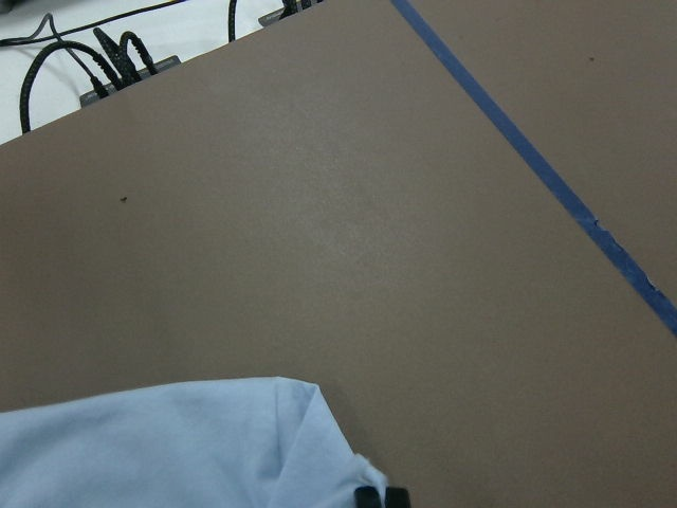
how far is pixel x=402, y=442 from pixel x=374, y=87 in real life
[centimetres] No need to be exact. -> It's about 21 centimetres.
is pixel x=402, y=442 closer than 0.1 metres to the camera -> No.
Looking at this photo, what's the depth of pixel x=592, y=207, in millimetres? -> The camera is 264 millimetres from pixel x=592, y=207.
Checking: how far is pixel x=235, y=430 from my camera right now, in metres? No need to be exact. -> It's 0.23 metres away.
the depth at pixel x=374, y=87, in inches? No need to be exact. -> It's 12 inches away.
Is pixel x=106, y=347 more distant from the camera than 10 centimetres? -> Yes.
